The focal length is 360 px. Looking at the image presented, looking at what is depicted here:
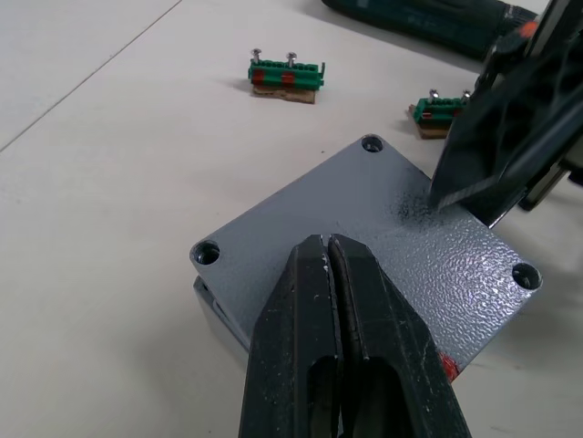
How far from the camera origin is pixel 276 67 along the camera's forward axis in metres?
0.230

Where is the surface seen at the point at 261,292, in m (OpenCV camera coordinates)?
(-0.008, 0.021, 0.101)

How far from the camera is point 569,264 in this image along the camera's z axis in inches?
7.14

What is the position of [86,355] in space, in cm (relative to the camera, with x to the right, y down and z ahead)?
(-7.9, 5.3, 13.6)

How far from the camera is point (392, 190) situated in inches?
4.75

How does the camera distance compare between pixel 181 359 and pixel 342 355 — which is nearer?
pixel 342 355

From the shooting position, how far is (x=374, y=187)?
0.122 meters

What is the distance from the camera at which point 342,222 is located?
0.114m

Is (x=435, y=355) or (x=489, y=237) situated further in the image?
(x=489, y=237)

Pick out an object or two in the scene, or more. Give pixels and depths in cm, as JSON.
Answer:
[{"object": "lid", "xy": [383, 237], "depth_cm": 11.1}]

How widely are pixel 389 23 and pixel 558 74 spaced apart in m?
0.220

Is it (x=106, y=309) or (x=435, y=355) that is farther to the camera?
(x=106, y=309)

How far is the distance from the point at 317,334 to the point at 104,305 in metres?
0.121

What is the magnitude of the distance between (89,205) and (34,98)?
9.9cm

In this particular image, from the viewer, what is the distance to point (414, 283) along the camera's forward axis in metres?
0.104

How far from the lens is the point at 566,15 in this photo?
0.360 feet

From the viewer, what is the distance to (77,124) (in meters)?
0.209

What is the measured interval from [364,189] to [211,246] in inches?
2.11
